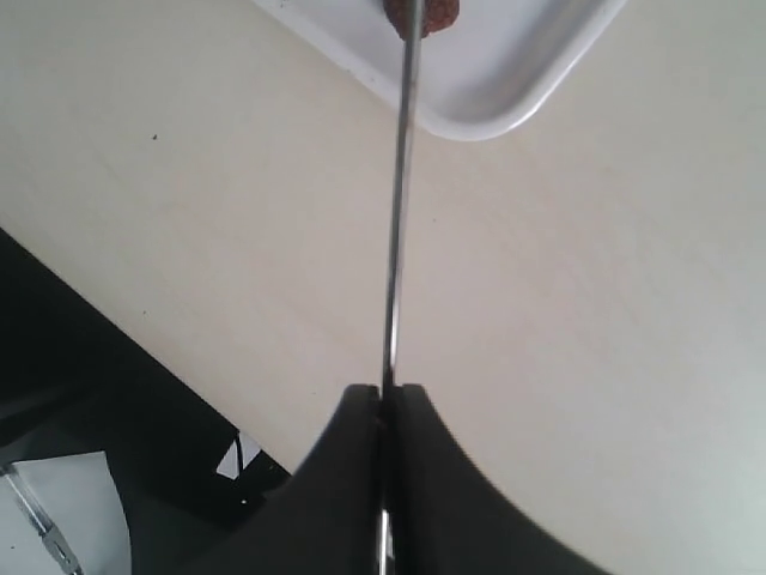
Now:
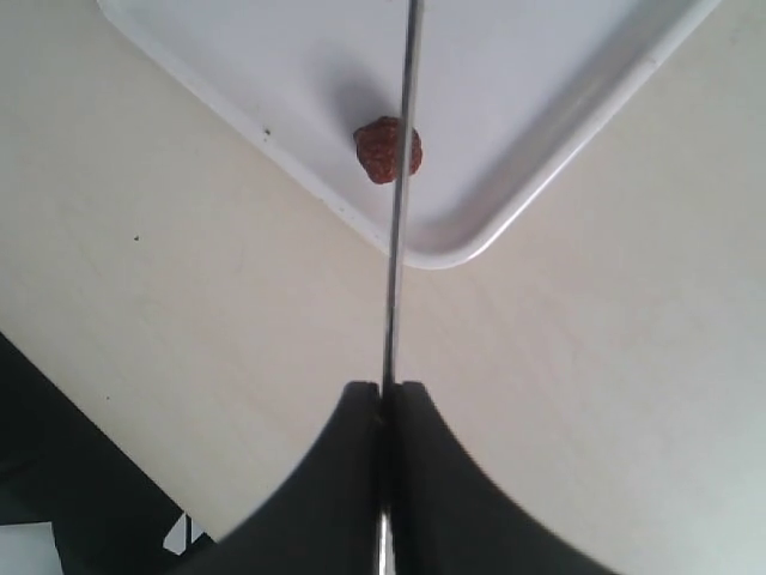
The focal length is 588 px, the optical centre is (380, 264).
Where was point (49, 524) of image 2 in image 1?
[102, 453]
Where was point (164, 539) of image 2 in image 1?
[219, 464]
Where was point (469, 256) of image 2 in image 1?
[516, 123]
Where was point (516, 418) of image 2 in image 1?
[575, 301]
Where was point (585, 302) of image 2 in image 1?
[651, 163]
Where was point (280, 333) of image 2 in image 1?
[315, 229]
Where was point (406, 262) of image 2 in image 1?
[444, 136]
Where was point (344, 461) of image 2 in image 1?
on the gripper
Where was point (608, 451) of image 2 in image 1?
[679, 329]
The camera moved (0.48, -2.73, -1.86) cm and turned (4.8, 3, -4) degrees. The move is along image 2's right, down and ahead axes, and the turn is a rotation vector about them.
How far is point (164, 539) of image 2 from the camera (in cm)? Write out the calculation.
Match in image 1: (219, 464)
Lens distortion: small
Corrected for the turn = (219, 464) rotated by (-4.8, -3, 4) degrees = (163, 511)
Disparity in y = 511 - 539 = -28 px
Pixels from centre = 511 - 264 = 247 px
Depth = (focal length * move down - pixels from centre * move ahead) / disparity = (588 * (-2.73) - 247 * (-1.86)) / (-28) = (-1605.24 - (-459.42)) / (-28) = -1145.82 / (-28) = 40.9 cm
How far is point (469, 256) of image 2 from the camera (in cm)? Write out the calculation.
Match in image 1: (516, 123)
Lens distortion: small
Corrected for the turn = (516, 123) rotated by (-4.8, -3, 4) degrees = (490, 184)
Disparity in y = 184 - 256 = -72 px
Pixels from centre = 184 - 264 = -80 px
Depth = (focal length * move down - pixels from centre * move ahead) / disparity = (588 * (-2.73) - (-80) * (-1.86)) / (-72) = (-1605.24 - 148.8) / (-72) = -1754.04 / (-72) = 24.4 cm
